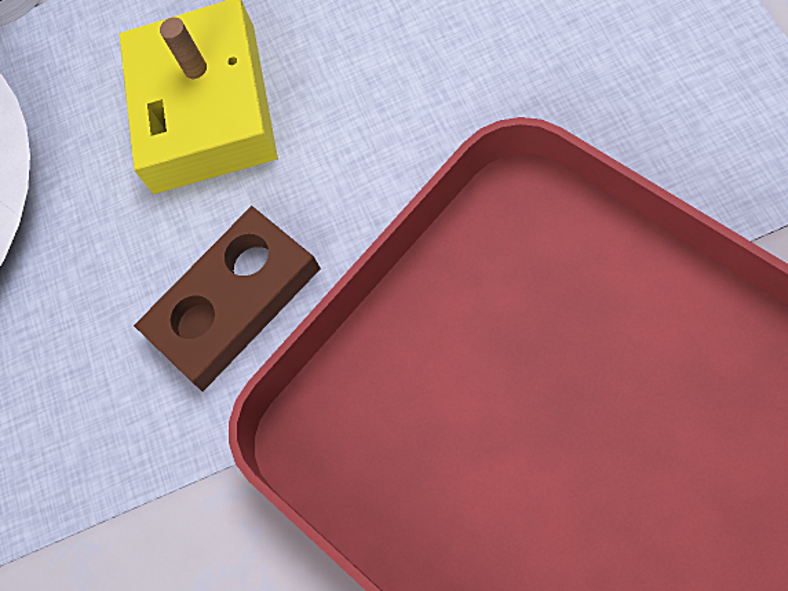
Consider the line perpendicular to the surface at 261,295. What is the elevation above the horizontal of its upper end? 89°.
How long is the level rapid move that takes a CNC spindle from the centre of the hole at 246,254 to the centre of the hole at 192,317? 3.3 cm.
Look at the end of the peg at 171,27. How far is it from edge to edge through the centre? 1.0 cm.
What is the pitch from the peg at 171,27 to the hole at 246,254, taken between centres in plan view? 9.0 cm.
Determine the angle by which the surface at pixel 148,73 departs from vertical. 90°.
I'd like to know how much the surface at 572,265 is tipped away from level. 0°.
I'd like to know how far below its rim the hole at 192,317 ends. 0.9 cm.
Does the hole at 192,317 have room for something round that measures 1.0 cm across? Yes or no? Yes.
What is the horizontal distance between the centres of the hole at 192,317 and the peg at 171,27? 11.3 cm.
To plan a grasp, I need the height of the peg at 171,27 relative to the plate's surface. 2.9 cm.
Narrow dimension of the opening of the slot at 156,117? 0.7 cm.
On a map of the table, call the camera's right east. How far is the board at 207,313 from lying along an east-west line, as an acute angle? 47°.
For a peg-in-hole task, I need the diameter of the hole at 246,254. 1.9 cm.
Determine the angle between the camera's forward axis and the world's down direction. 25°.
